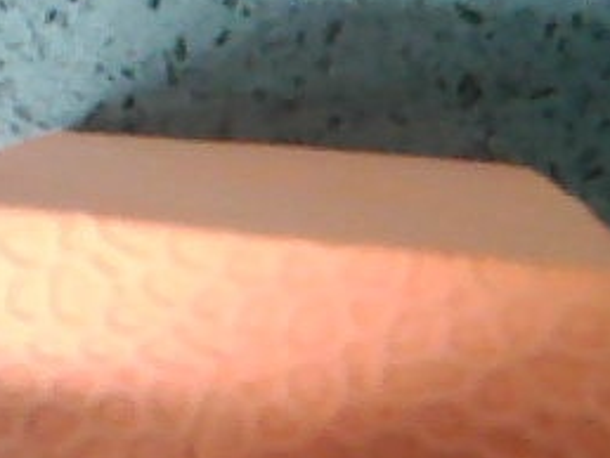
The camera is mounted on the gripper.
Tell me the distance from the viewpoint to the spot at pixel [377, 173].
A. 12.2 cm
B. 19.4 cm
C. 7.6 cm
A
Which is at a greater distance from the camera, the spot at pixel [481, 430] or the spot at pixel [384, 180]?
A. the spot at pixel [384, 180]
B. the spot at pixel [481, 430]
A
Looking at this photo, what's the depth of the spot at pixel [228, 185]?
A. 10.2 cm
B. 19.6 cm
A
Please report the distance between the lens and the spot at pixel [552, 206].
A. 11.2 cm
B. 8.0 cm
A
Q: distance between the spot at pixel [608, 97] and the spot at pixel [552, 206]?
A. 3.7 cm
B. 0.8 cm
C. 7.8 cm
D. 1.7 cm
A
